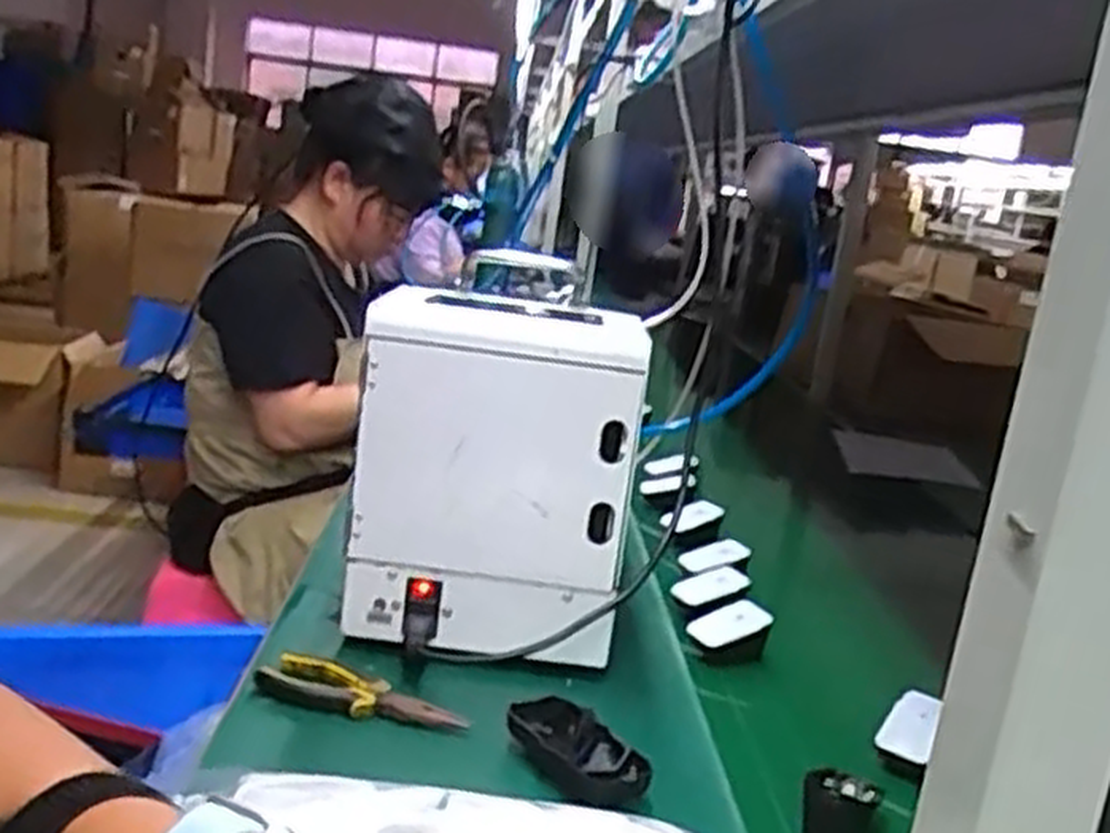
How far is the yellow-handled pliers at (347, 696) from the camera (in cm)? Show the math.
Edge pixels: (258, 668), (467, 722)
Physical span parallel to the image plane ≈ 15.4 cm
Span in the image = √((467 − 258)² + (722 − 668)²) = 216 px
Focal length ≈ 1090 px
Depth = focal length × physical span ÷ span in the image = 1090 × 15.4 ÷ 216 = 77.7 cm
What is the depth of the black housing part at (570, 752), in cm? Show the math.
Edge pixels: (513, 702), (632, 806)
Physical span parallel to the image plane ≈ 10.5 cm
Span in the image = √((632 − 513)² + (806 − 702)²) = 158 px
Depth = focal length × physical span ÷ span in the image = 1090 × 10.5 ÷ 158 = 72.4 cm
